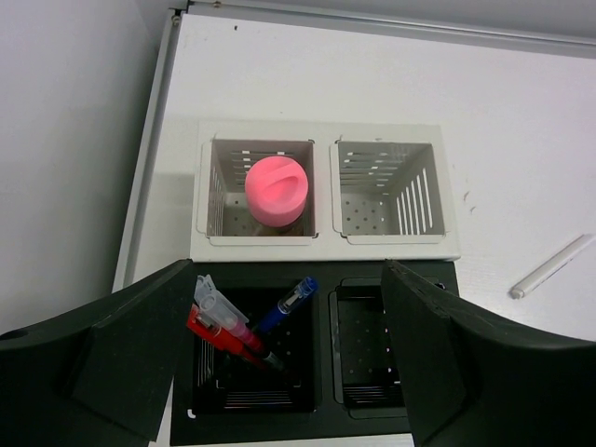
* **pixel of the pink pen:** (223, 316)
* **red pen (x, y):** (219, 337)
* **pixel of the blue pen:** (291, 302)
